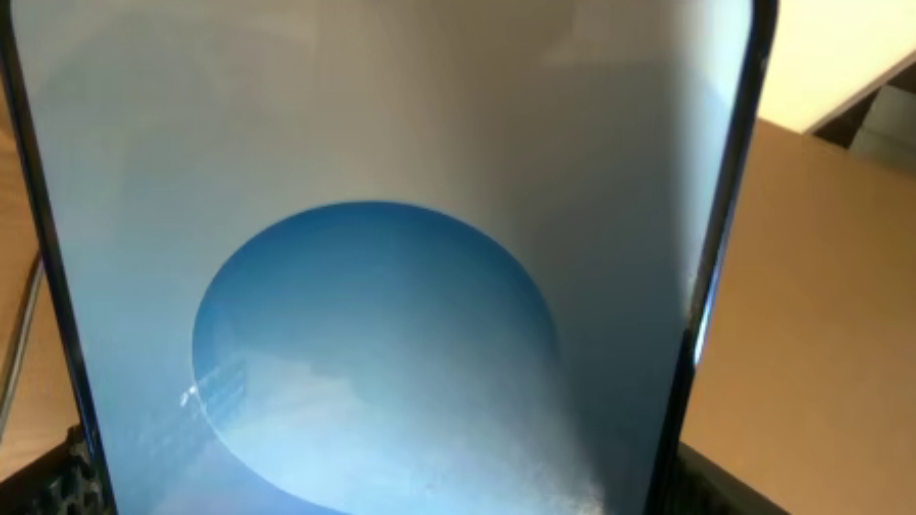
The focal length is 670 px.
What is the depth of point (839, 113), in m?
0.693
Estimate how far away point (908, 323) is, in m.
0.690
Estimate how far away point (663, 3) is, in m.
0.062
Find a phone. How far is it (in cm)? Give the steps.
Location: (383, 121)
Edges: (46, 261), (718, 261)
Span in the image = 718 - 46 = 672 px
Real span ≈ 7.5 cm
Depth = focal length · real span / span in the image = 670 · 7.5 / 672 = 7.5 cm
